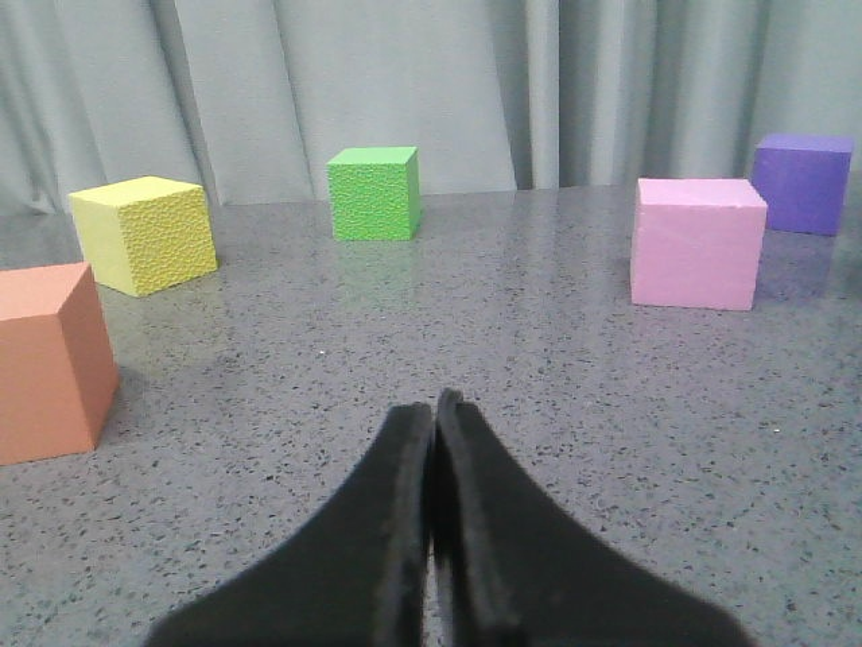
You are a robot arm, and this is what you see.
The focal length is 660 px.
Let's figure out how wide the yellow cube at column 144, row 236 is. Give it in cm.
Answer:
Approx. 8.4 cm
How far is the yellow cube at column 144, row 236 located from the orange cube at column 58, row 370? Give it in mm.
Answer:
Approx. 176 mm
